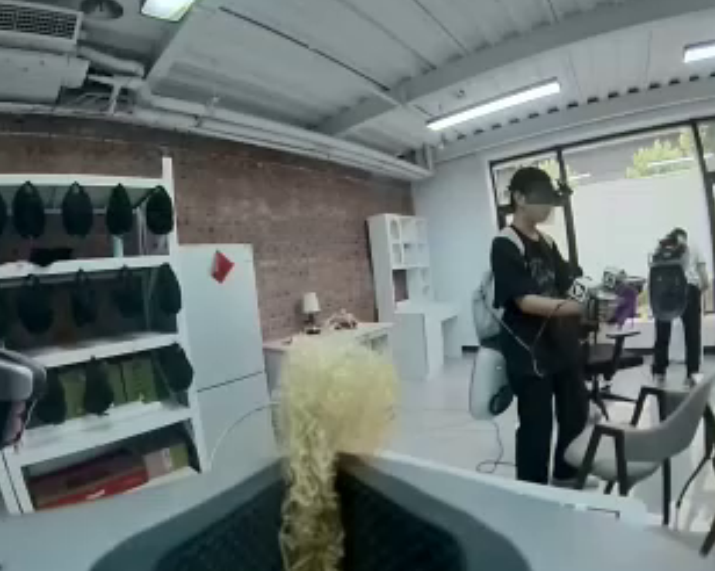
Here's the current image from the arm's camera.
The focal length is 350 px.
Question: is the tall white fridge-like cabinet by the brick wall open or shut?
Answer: shut

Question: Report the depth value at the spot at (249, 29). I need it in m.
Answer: approximately 1.85 meters

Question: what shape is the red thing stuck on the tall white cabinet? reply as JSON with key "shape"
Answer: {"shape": "diamond"}

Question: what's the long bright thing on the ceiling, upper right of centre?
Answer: It's a fluorescent-style strip light.

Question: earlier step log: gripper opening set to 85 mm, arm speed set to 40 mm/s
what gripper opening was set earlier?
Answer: 85 mm

